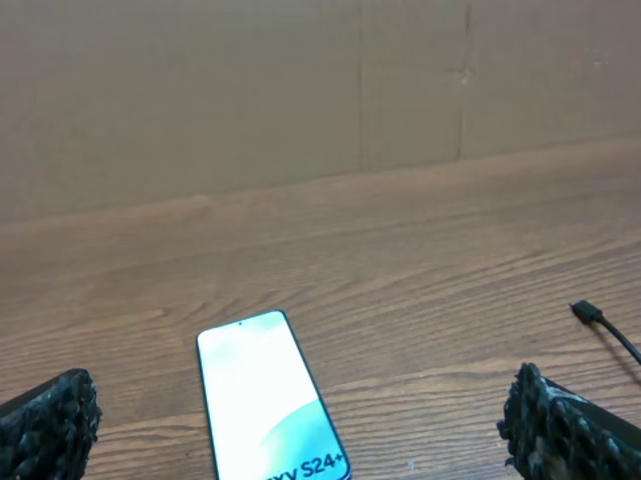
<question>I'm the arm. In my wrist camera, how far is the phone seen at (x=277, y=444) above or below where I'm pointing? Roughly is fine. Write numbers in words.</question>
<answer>down by six inches</answer>
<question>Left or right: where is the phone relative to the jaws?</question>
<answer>left</answer>
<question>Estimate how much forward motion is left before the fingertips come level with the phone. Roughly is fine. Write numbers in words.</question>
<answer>four inches</answer>
